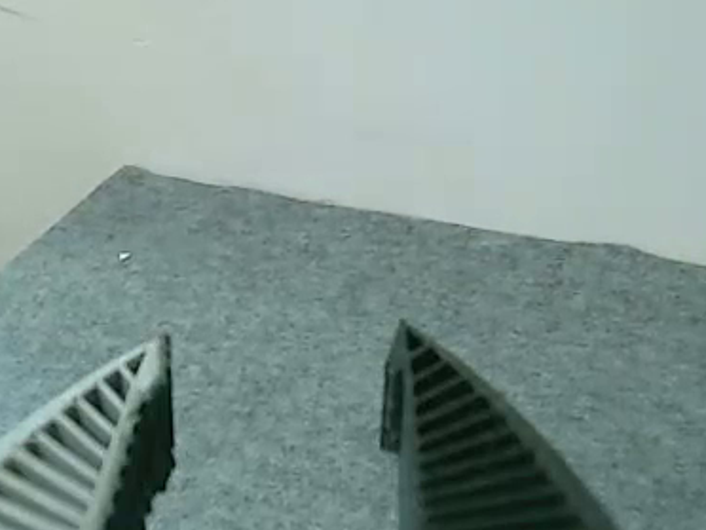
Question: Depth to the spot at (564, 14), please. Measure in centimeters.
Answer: 46.7cm

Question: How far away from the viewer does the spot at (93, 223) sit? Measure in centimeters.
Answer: 60.9cm

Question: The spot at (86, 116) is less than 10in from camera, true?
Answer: No

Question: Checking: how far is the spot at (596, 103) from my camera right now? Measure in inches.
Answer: 19.3in

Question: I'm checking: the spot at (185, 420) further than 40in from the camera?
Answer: No

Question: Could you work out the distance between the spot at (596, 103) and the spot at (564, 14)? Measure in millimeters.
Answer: 54mm

